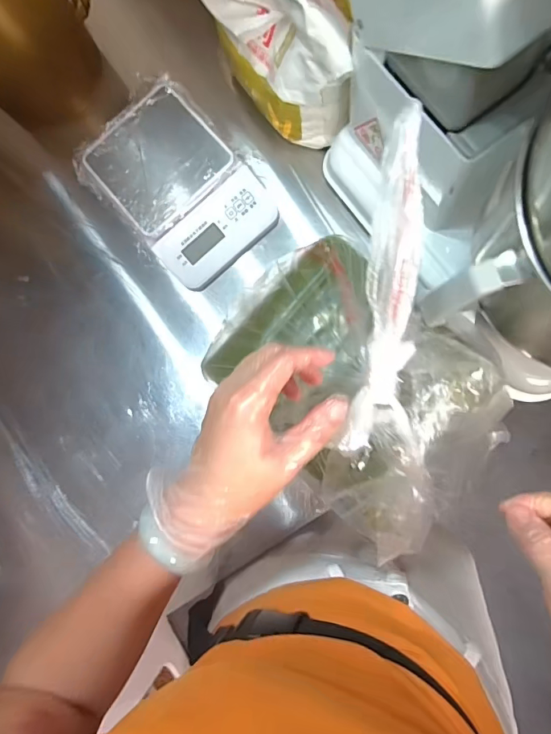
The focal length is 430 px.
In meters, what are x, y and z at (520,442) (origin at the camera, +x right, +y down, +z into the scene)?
(0.789, 0.245, 1.390)

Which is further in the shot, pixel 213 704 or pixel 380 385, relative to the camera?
pixel 380 385

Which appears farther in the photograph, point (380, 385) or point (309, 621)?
point (309, 621)

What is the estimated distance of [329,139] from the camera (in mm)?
539

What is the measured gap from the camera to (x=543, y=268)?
271mm

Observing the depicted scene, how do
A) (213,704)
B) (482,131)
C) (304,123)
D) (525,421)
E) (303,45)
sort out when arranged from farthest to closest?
(525,421), (304,123), (303,45), (482,131), (213,704)

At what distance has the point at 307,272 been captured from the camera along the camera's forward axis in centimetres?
41.0

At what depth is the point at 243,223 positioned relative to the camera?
0.548 metres

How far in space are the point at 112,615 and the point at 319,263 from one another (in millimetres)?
327

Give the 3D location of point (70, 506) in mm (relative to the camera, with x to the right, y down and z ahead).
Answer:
(-272, 186, 573)

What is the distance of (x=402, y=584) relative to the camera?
420 mm

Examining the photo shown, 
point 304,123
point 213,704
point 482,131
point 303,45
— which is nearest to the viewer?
point 213,704

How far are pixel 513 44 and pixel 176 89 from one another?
42.7 centimetres

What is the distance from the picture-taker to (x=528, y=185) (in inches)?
10.72

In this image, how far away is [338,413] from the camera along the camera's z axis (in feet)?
0.879

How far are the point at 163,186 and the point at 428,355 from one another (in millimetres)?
380

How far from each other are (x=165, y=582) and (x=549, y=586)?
0.802 feet

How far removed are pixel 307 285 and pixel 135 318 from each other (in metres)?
0.270

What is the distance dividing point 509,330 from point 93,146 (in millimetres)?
534

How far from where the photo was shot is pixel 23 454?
59.0 centimetres

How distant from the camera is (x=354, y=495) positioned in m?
0.367

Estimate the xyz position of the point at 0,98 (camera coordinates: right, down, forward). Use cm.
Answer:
(-38.4, -37.4, 60.2)
